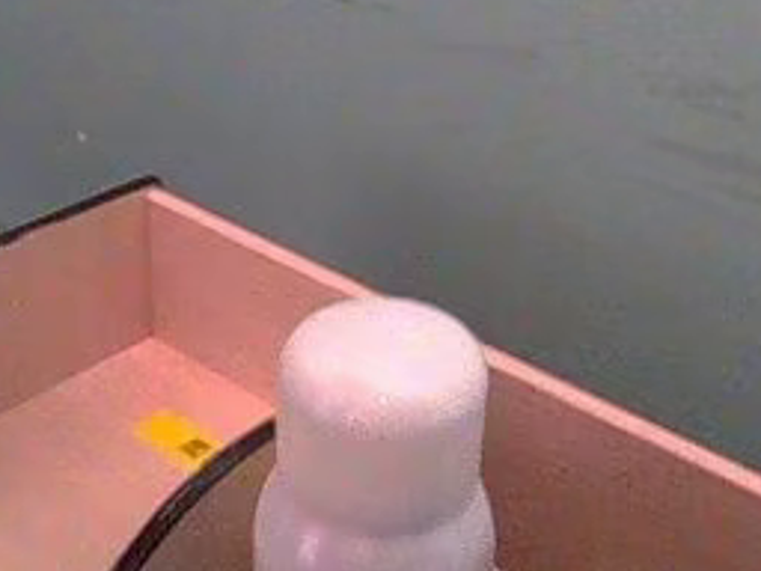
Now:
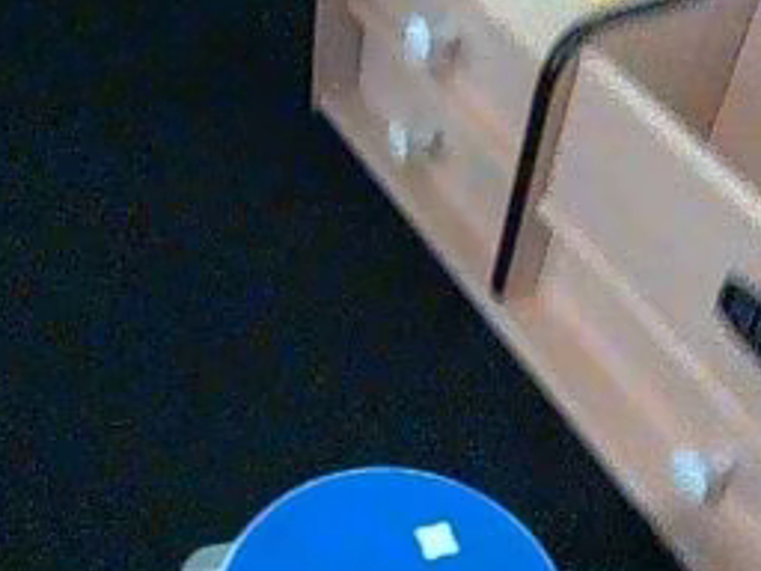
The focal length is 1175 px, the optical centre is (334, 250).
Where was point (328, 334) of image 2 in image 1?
out of view
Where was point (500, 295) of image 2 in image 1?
out of view
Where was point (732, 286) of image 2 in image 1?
out of view
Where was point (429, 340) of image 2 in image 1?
out of view
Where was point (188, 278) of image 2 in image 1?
out of view
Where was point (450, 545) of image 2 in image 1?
out of view
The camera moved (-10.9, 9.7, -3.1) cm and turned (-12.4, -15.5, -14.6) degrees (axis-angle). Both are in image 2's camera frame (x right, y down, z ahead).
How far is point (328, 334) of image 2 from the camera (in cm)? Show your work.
In image 1: out of view, so can't triangulate
Estimated depth ~ 33.1 cm
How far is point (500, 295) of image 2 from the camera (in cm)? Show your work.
In image 1: out of view, so can't triangulate
Estimated depth ~ 33.5 cm
